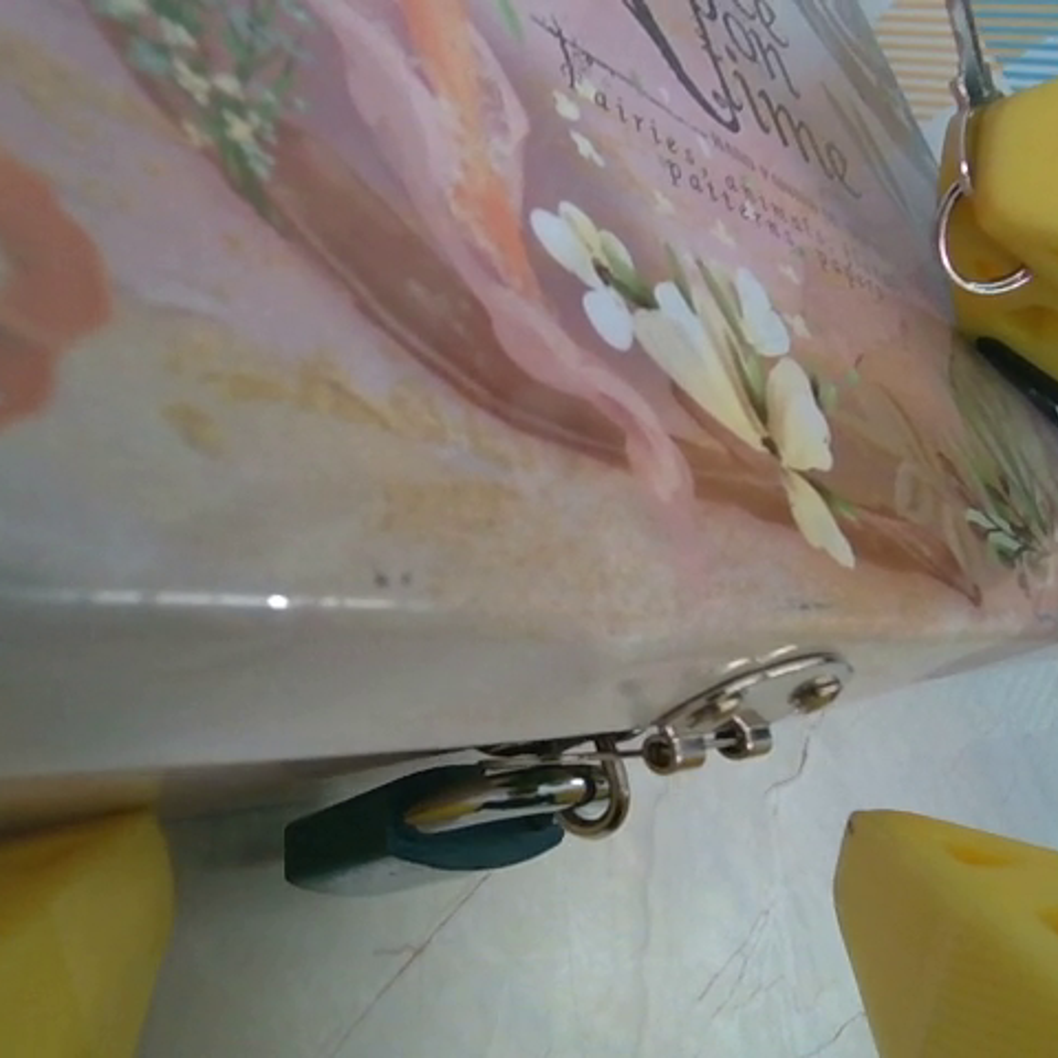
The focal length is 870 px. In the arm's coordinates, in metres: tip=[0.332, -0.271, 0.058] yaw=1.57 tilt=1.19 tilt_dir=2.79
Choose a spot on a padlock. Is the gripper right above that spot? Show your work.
Padlock: at (433, 829)
Where the gripper would land: (433, 880)
Offset right in the picture ≈ -0.003 m
Offset up in the picture ≈ 0.004 m
Picture right, in the arm's axes = (cos(yaw), sin(yaw)) = (cos(1.57), sin(1.57)) = (0.001, 1.000)
Picture up, in the arm's axes = (-sin(yaw), cos(yaw)) = (-1.000, 0.001)
Move = offset right · picture right + offset up · picture up = -0.003 · (0.001, 1.000) + 0.004 · (-1.000, 0.001) = (-0.004, -0.003) m
Target = tip + move = (0.332, -0.271) + (-0.004, -0.003) = (0.328, -0.274) m
Length of the move = √((-0.004)² + (-0.003)²) = 0.005 m
Lined up (within 0.02 m)? 0.005 < 0.02, so yes
